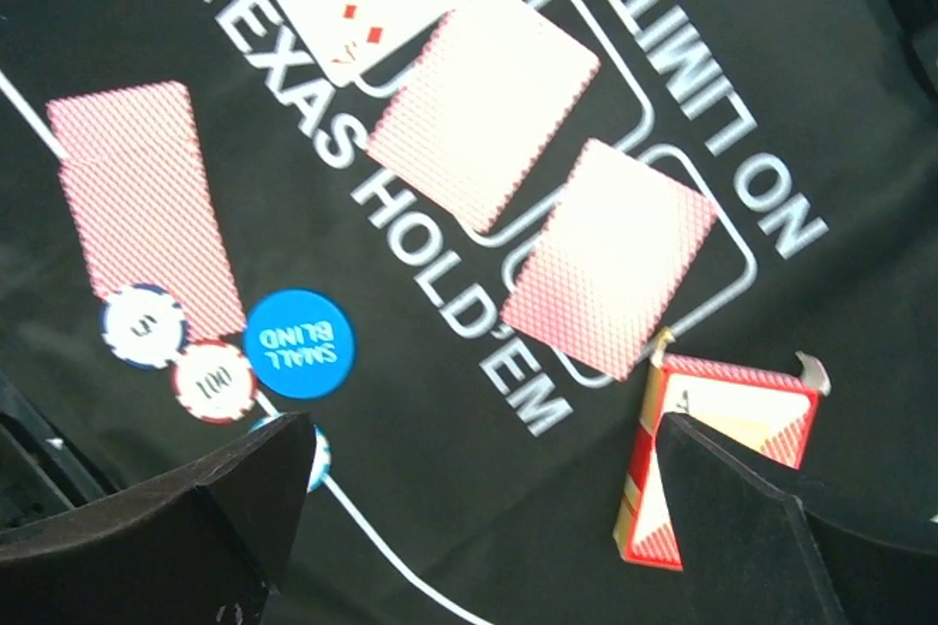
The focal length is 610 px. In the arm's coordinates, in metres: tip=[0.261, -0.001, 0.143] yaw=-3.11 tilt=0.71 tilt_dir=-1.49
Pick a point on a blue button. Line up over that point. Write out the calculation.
Blue button: pixel (298, 344)
Going straight down, the gripper lands at: (497, 339)
Error right in the picture ≈ -0.090 m
Error up in the picture ≈ -0.002 m
Picture right, in the arm's axes = (cos(yaw), sin(yaw)) = (cos(-3.11), sin(-3.11)) = (-1.000, -0.032)
Picture up, in the arm's axes = (-sin(yaw), cos(yaw)) = (0.032, -1.000)
Move = error right × picture right + error up × picture up = -0.090 × (-1.000, -0.032) + (-0.002) × (0.032, -1.000) = (0.090, 0.005) m
New position = tip + move = (0.261, -0.001) + (0.090, 0.005) = (0.351, 0.004) m
Length of the move = √(0.090² + 0.005²) = 0.090 m
Lined up before the move (within 0.02 m)? 0.090 ≥ 0.02, so no
